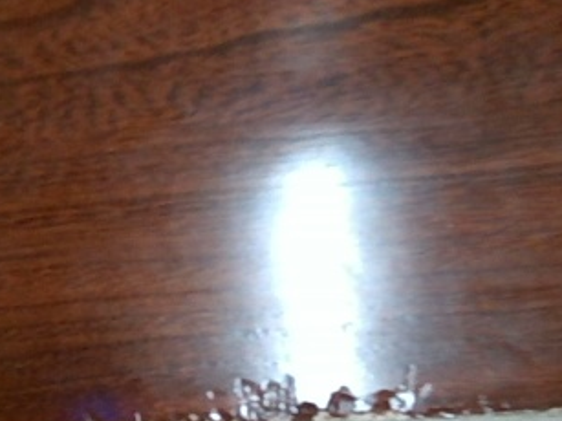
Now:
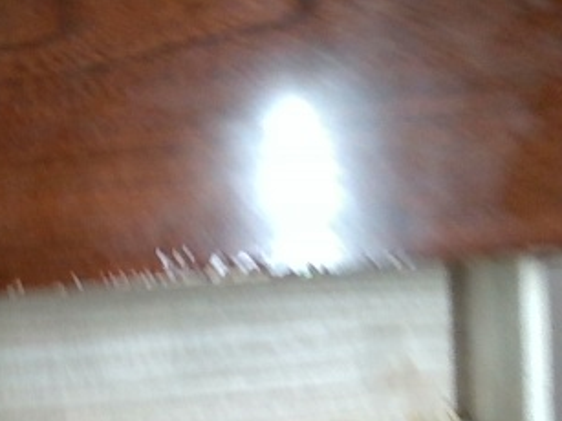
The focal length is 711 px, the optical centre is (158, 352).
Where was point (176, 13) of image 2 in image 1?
out of view
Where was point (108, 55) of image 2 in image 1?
[157, 46]
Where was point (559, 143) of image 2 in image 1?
out of view
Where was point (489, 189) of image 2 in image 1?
out of view
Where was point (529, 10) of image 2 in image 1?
out of view
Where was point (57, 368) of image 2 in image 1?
out of view
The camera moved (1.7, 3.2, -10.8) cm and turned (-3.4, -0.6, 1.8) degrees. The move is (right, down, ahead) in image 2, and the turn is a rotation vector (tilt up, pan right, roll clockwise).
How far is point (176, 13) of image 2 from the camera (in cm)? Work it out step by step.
In image 1: out of view, so can't triangulate
Depth ~ 25.9 cm
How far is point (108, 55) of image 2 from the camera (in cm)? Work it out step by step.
In image 1: (157, 46)
Lens distortion: small
Corrected for the turn = (157, 46) rotated by (3.4, 0.6, -1.8) degrees = (154, -5)
Disparity in y = -5 - 55 = -60 px
Pixels from centre = -5 - 352 = -357 px
Depth = (focal length * move down - pixels from centre * move ahead) / disparity = (711 * 3.2 - (-357) * (-10.8)) / (-60) = (2275.2 - 3855.6) / (-60) = -1580.4 / (-60) = 26.3 cm
